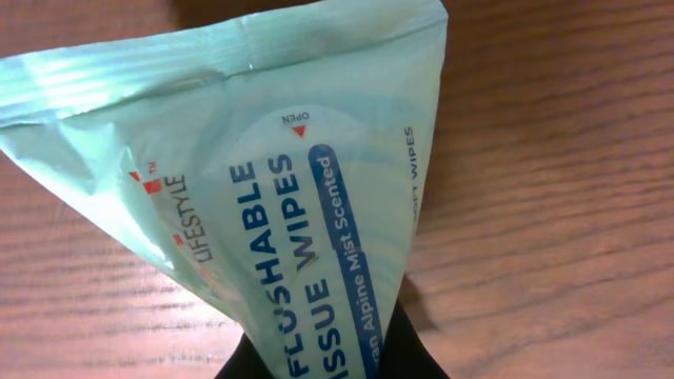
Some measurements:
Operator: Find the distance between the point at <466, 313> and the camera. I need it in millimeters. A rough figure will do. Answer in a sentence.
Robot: Relative to the camera, the point at <466, 313> sits at a depth of 117 mm.
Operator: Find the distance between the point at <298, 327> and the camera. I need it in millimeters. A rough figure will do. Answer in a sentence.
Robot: Relative to the camera, the point at <298, 327> sits at a depth of 63 mm.
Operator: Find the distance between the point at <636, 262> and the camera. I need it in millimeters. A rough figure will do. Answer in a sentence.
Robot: Relative to the camera, the point at <636, 262> sits at a depth of 111 mm.
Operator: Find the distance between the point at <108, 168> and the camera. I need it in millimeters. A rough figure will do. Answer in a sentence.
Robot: Relative to the camera, the point at <108, 168> sits at a depth of 62 mm.
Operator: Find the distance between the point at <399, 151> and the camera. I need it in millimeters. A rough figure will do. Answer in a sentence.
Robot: Relative to the camera, the point at <399, 151> sits at a depth of 70 mm.
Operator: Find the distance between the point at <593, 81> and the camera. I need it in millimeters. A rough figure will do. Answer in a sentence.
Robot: Relative to the camera, the point at <593, 81> sits at a depth of 93 mm.
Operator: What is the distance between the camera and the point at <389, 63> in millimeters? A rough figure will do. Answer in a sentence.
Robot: Relative to the camera, the point at <389, 63> sits at a depth of 70 mm.
